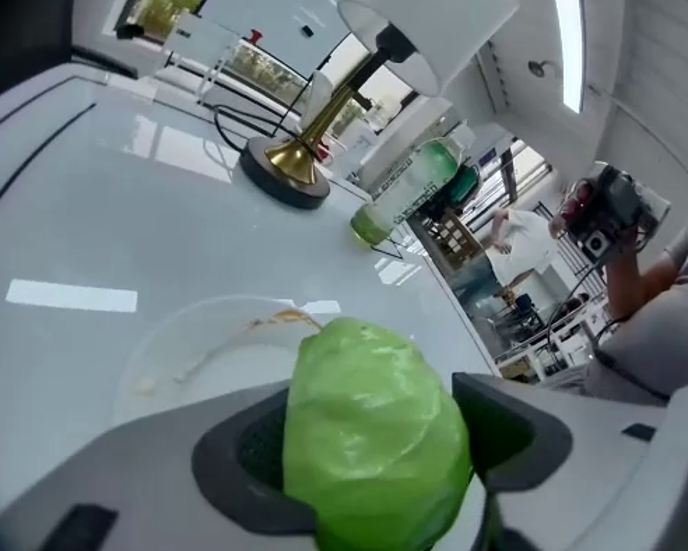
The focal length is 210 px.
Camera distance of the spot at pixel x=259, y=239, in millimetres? 194 mm
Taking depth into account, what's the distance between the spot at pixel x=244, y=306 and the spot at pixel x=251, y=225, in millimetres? 90 mm
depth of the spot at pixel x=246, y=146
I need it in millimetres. 233 mm
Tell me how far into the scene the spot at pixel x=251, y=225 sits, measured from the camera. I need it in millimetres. 197 mm
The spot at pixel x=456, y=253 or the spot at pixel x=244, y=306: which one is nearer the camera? the spot at pixel x=244, y=306
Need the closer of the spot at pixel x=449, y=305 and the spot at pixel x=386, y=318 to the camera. the spot at pixel x=386, y=318
